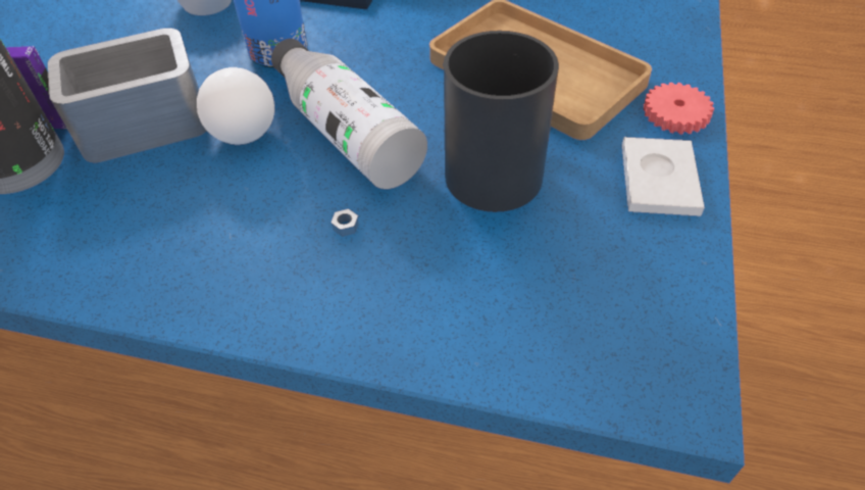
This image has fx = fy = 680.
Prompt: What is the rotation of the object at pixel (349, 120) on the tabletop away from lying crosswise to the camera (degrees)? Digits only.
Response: 53

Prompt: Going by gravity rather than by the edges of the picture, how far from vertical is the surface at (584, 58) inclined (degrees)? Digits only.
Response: 90

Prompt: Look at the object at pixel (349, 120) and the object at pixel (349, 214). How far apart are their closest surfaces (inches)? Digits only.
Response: 1.0

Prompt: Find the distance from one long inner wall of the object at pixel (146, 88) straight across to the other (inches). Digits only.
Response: 2.0

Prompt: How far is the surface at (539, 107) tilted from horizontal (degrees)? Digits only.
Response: 90

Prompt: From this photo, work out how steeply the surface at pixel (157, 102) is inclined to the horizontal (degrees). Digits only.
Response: 90

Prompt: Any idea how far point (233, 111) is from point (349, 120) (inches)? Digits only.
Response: 3.4

